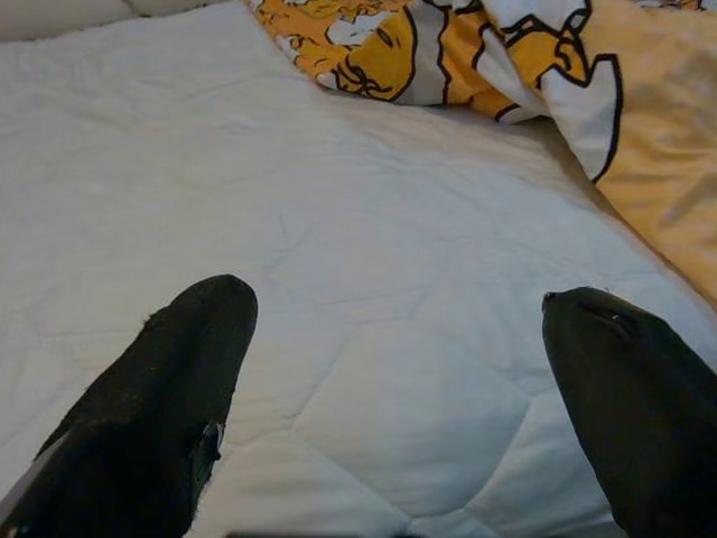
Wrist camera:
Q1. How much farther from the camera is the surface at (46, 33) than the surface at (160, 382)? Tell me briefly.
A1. 911 mm.

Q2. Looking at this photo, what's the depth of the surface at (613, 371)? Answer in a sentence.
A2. It's roughly 75 mm from the lens.

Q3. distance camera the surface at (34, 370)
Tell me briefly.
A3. 318 mm or so.

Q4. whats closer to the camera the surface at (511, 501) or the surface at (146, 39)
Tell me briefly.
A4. the surface at (511, 501)

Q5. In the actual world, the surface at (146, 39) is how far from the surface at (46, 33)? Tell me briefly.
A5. 274 mm

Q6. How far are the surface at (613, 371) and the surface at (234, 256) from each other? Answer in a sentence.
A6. It's about 350 mm.

